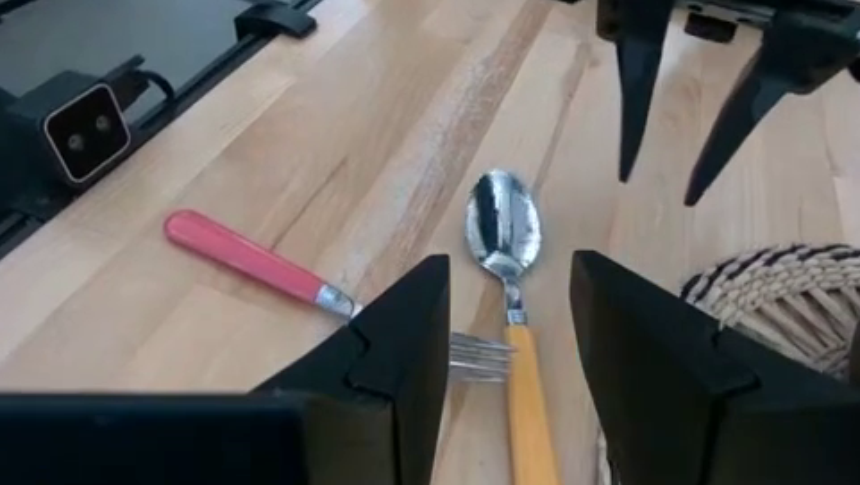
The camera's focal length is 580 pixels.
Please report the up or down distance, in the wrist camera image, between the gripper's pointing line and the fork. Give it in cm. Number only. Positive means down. 11.6
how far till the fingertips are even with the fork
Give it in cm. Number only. 12.6
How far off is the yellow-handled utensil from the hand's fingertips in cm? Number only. 21.0
